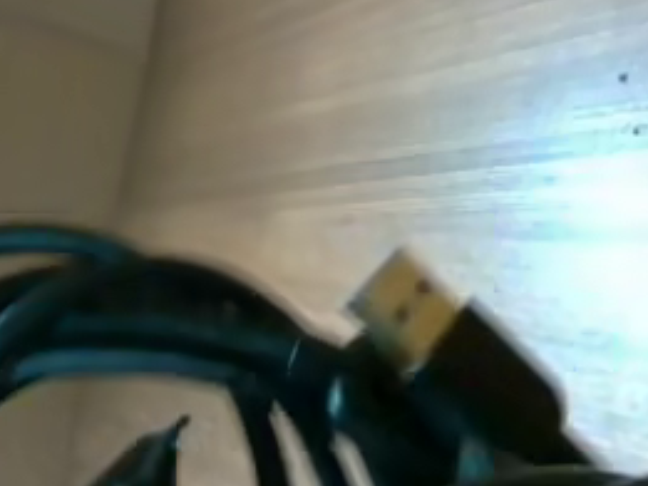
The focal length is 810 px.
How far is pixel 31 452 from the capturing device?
0.84m

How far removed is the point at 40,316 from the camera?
0.11 metres

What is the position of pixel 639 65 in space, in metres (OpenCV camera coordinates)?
(0.154, -0.087, 0.386)

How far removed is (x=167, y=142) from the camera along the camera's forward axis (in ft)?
2.66

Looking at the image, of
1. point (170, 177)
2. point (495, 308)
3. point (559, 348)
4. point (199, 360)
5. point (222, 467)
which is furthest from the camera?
point (170, 177)

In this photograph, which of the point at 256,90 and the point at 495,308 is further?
the point at 256,90

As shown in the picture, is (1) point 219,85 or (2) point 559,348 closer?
(2) point 559,348

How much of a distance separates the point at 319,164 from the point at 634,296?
274mm

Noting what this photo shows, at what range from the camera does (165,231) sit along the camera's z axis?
783 millimetres

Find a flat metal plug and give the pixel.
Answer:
(408, 313)

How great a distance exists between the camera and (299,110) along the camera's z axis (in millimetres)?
623

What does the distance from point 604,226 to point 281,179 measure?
11.59 inches

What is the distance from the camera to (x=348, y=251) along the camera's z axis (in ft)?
1.80

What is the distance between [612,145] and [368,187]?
0.609 feet

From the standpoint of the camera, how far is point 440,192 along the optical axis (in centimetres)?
48.5

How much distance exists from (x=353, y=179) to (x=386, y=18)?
0.377ft

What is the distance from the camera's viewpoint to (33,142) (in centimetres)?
81.8

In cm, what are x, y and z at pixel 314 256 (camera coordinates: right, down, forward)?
(-0.7, 0.9, 57.9)
